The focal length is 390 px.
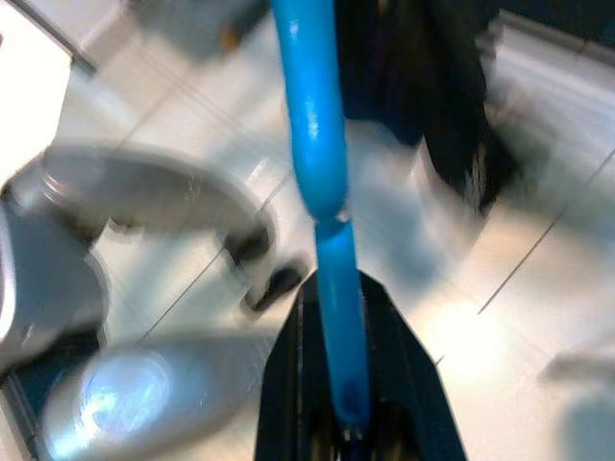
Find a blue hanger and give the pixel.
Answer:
[322, 191]

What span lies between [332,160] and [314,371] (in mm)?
38

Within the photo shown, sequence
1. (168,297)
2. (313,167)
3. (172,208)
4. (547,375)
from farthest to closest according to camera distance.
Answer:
(168,297)
(547,375)
(172,208)
(313,167)

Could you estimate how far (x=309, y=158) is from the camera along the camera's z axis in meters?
0.062

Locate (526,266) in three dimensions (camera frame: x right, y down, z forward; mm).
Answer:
(418, 77, 747)

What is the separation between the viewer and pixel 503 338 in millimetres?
713

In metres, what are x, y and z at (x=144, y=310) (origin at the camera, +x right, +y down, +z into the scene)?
(-0.409, 0.210, 0.968)

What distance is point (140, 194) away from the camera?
389 millimetres

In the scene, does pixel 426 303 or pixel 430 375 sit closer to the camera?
pixel 430 375

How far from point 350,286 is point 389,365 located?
0.018m

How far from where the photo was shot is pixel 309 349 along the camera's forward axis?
0.074 m

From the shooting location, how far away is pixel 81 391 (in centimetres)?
25.8

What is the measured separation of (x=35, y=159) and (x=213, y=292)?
618 mm

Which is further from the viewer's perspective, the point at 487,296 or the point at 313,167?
the point at 487,296

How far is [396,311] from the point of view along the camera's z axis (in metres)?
0.084

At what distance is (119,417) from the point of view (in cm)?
25.5

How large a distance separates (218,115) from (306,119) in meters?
1.106

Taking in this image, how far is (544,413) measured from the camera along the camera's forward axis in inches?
25.90
